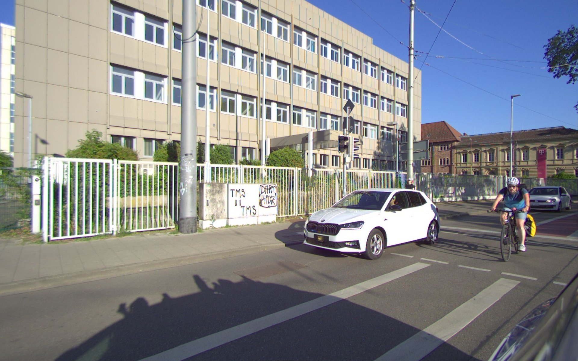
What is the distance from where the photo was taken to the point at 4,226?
861 cm

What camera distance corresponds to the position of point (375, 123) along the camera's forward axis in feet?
154

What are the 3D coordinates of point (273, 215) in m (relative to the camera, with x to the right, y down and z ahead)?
(-0.41, 1.32, 10.73)

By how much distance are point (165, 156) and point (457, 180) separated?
19.7 metres

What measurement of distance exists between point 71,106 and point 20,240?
58.3 feet

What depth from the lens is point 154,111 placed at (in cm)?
2492

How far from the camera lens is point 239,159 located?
1187 inches

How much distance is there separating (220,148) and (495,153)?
6746cm

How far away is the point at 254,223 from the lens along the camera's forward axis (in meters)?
10.1

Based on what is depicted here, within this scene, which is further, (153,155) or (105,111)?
(105,111)

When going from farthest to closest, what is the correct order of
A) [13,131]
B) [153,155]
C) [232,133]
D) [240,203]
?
[232,133]
[13,131]
[153,155]
[240,203]

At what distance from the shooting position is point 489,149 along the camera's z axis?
68.0m

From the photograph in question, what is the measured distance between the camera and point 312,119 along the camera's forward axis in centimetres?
3833

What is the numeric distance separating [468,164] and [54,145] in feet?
257

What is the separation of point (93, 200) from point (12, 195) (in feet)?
5.98

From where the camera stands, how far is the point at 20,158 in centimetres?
1936

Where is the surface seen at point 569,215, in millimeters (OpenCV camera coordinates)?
(13169, 1724, 13853)

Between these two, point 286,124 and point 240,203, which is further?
point 286,124

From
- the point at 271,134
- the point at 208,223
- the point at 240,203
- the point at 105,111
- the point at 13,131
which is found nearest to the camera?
the point at 208,223

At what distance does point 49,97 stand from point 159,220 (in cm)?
1679

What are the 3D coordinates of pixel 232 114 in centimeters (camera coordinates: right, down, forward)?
(-523, -600, 2980)

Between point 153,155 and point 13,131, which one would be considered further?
point 13,131

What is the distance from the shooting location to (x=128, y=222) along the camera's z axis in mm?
9753
